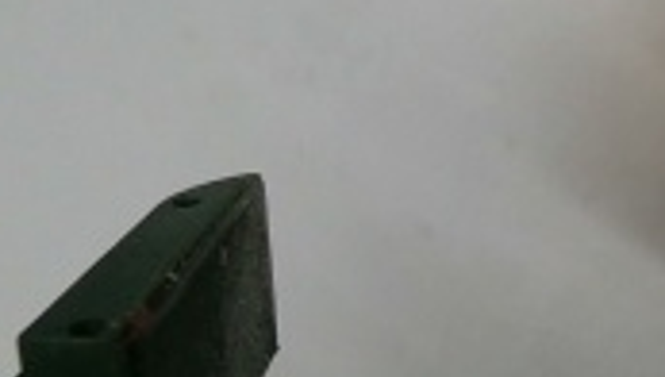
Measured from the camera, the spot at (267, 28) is 217 mm away.
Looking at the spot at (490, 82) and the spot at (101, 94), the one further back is the spot at (101, 94).
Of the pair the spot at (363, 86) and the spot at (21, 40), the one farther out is the spot at (21, 40).
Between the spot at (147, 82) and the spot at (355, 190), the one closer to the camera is the spot at (355, 190).
